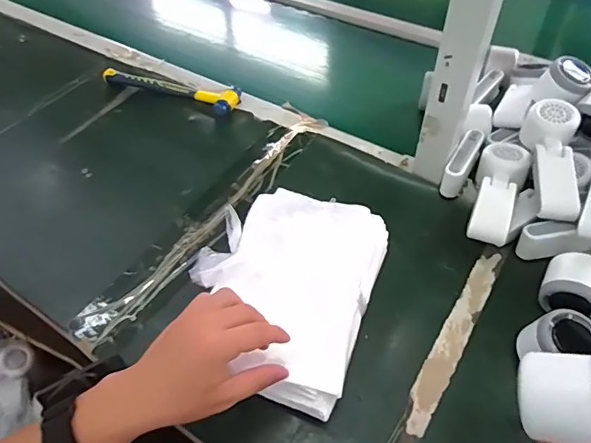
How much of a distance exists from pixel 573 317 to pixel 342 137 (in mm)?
370

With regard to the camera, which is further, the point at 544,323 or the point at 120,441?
the point at 544,323

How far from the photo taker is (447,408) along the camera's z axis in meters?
0.433

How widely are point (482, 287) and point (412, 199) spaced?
0.454 ft

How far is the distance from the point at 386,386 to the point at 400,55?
227.5 centimetres

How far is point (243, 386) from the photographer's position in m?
0.372

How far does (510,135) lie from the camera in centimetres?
61.8

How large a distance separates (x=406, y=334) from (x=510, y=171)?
242 mm

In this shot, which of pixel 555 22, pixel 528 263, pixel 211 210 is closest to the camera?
pixel 528 263

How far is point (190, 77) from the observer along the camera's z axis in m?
0.783

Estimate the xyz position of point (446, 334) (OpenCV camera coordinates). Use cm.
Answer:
(15.7, 11.8, 47.9)

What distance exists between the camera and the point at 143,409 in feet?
1.133

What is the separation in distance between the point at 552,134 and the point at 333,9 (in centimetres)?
54.9

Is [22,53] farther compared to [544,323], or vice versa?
[22,53]

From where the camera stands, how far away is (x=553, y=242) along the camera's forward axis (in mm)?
507

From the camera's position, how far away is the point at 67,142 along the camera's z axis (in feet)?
2.328

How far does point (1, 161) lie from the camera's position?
68.7cm

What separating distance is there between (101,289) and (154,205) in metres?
0.132

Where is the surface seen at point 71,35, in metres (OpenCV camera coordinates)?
(-0.435, -0.361, 0.892)

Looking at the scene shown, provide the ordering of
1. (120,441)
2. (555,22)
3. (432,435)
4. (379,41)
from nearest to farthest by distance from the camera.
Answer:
1. (120,441)
2. (432,435)
3. (555,22)
4. (379,41)

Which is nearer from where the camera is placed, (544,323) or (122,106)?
(544,323)

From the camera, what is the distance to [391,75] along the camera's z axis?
2.463 m

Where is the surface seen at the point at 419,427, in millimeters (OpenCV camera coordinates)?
(115, 190, 424)
